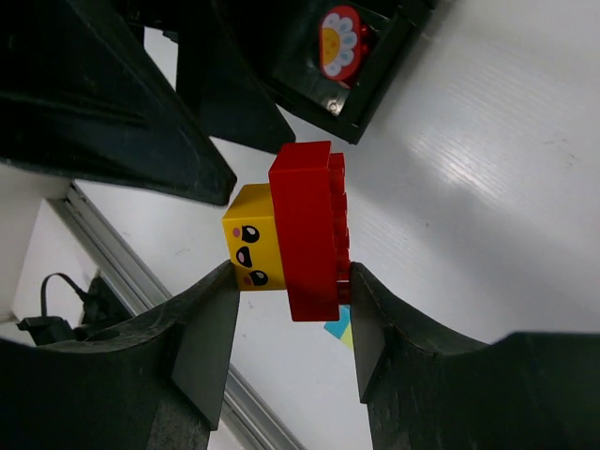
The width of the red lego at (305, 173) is 0.9 in.
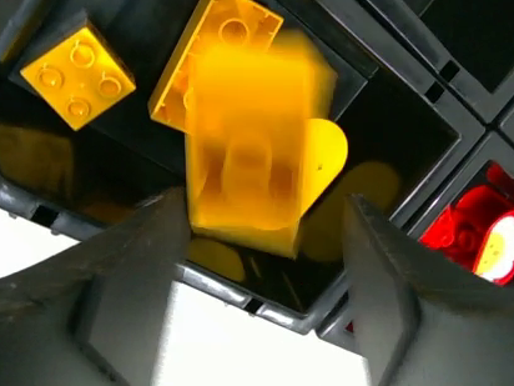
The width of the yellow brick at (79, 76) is 1.4 in.
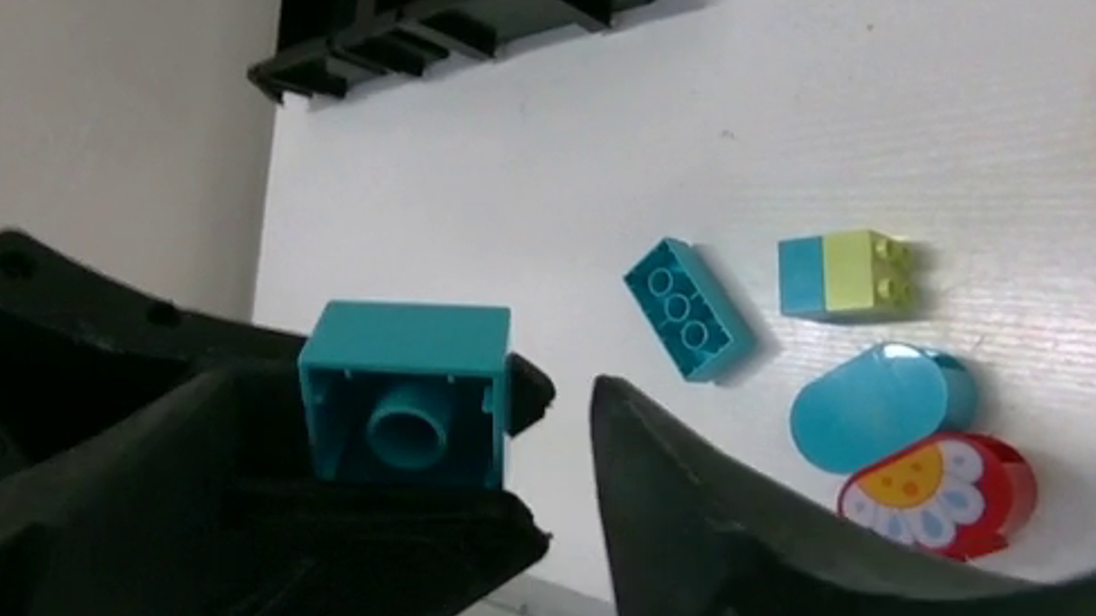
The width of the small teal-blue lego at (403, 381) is 1.3 in.
